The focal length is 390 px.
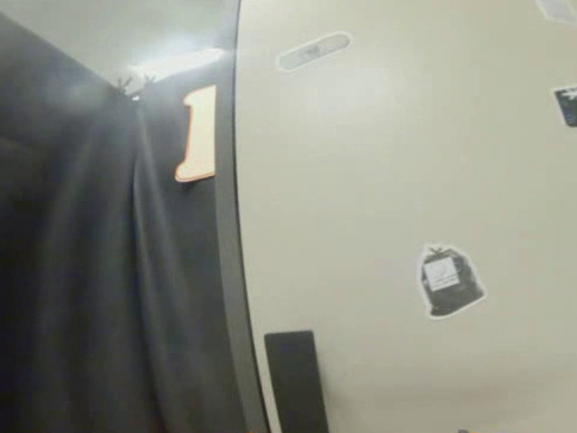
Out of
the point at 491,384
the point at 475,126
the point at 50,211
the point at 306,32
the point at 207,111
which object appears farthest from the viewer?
the point at 207,111

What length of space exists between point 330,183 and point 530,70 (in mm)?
173

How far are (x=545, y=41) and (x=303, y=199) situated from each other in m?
0.233

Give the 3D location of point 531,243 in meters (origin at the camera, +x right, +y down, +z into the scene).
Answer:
(0.144, 0.014, 0.201)

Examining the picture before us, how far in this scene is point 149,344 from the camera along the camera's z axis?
873 millimetres

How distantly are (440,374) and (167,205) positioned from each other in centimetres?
85.5

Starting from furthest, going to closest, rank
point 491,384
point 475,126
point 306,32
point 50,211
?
1. point 50,211
2. point 306,32
3. point 475,126
4. point 491,384

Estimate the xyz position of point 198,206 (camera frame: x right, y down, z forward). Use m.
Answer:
(-0.215, -0.033, 0.911)

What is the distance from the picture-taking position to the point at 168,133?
1017mm

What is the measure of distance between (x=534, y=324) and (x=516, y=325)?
0.012 meters

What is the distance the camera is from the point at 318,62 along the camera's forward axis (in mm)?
272

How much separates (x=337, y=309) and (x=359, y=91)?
169mm

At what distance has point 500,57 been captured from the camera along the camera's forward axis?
0.758ft

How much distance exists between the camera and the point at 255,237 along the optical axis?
0.255m

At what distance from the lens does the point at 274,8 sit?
301 mm

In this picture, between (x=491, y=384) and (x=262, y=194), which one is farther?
(x=262, y=194)

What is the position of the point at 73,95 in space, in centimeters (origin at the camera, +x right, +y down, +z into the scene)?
(-57.6, -38.5, 86.6)

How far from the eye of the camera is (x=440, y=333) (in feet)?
0.679

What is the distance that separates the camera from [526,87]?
0.221 m

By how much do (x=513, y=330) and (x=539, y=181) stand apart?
10.9cm

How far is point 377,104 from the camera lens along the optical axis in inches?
9.83

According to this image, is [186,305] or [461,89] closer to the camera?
[461,89]

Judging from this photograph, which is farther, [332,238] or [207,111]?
[207,111]
